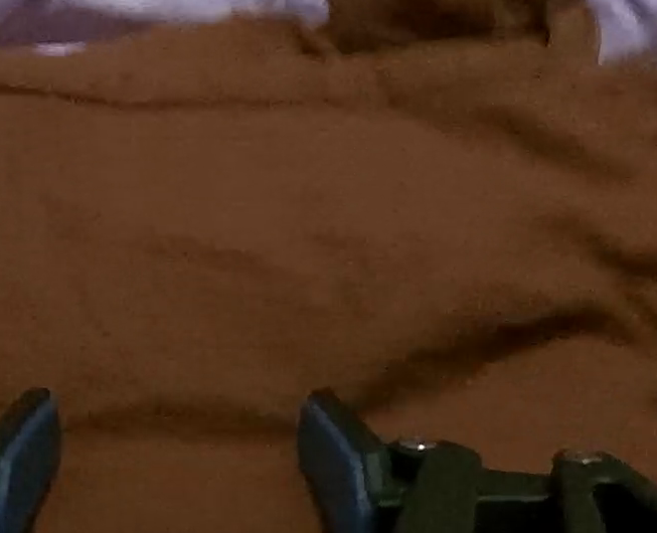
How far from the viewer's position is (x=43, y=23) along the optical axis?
34.9 centimetres

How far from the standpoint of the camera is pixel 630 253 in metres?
0.186

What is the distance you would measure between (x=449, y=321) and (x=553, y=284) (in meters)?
0.030

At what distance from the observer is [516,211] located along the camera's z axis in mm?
192

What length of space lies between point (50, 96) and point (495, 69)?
0.142 m

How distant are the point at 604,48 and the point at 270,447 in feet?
1.269

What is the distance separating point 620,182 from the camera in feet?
0.676

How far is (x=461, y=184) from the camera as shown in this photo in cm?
19.9

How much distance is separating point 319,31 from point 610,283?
21.0 centimetres

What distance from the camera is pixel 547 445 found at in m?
0.154

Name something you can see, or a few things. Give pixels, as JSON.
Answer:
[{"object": "large brown padded jacket", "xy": [218, 238]}]

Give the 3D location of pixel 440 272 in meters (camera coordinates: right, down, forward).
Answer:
(0.026, 0.001, 0.175)

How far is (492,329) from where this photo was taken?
0.171 meters

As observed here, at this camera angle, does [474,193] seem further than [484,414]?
Yes

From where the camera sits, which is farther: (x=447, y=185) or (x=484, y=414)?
(x=447, y=185)

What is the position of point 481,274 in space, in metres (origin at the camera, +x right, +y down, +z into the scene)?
(0.037, 0.002, 0.176)

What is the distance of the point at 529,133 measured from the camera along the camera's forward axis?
0.703ft
